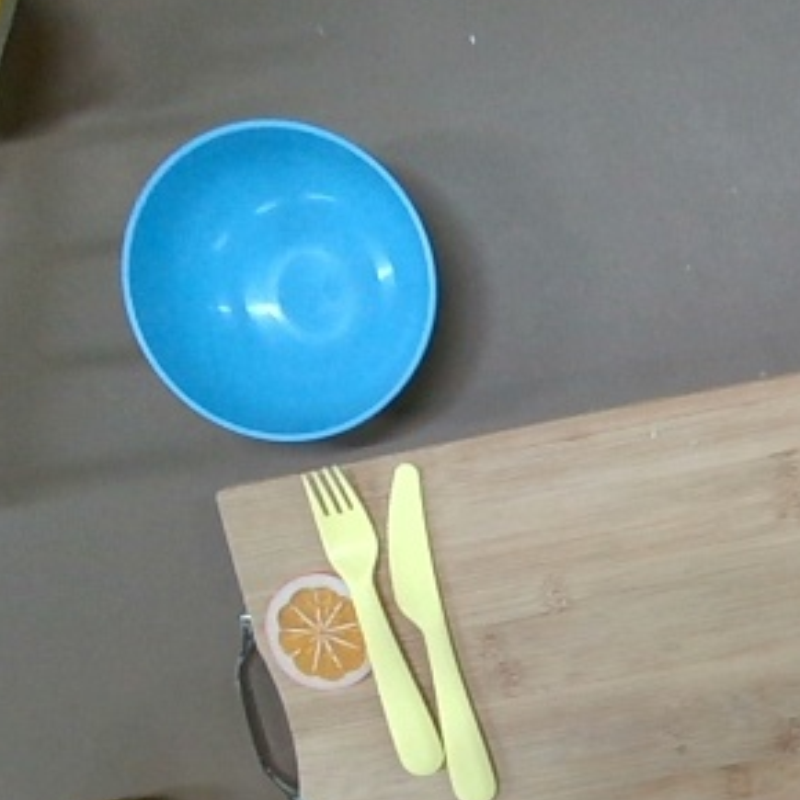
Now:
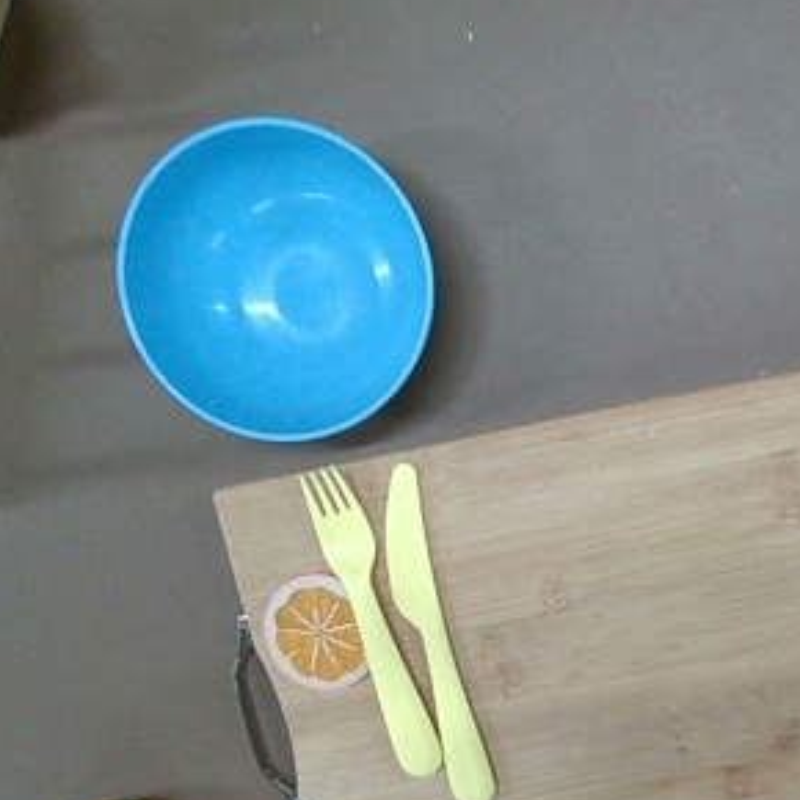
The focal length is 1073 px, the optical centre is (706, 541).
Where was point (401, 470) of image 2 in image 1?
[403, 470]
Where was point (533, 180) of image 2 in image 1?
[535, 182]
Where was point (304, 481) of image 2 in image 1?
[307, 481]
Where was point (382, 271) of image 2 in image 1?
[384, 273]
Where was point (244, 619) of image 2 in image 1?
[246, 618]
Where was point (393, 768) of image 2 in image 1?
[394, 767]
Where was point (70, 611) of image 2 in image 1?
[73, 610]
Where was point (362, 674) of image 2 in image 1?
[364, 673]
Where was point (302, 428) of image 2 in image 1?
[304, 429]
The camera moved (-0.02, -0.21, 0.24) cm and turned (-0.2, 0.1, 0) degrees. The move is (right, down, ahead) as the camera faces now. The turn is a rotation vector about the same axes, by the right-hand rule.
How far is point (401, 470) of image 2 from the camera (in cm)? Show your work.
Same point in image 1: (403, 470)
Lens distortion: small
Corrected for the turn = (403, 470) rotated by (0.2, -0.1, 0) degrees = (401, 466)
Shift in y = 466 - 470 = -4 px, too small to triangulate
Depth by eye ≈ 50.5 cm
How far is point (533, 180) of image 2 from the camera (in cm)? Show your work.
Same point in image 1: (535, 182)
Lens distortion: small
Corrected for the turn = (535, 182) rotated by (0.2, -0.1, 0) degrees = (533, 178)
Shift in y = 178 - 180 = -2 px, too small to triangulate
Depth by eye ≈ 49.6 cm
